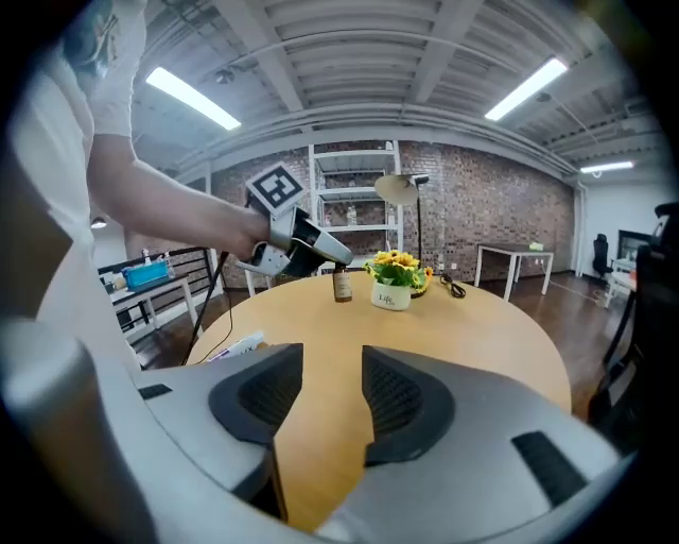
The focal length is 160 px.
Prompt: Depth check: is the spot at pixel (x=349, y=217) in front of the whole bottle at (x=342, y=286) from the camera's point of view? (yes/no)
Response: No.

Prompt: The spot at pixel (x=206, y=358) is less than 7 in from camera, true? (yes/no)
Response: No.

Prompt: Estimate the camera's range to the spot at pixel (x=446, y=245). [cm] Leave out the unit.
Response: 225.4

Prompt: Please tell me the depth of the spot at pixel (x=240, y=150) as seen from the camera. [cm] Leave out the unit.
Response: 229.5

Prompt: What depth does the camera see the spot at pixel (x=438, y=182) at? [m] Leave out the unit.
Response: 2.070

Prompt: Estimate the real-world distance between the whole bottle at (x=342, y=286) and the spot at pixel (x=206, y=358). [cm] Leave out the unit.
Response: 35.9

